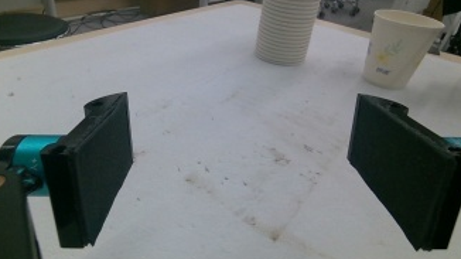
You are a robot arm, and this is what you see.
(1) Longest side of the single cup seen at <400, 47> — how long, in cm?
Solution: 9.4 cm.
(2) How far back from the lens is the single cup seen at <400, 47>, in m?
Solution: 0.345 m.
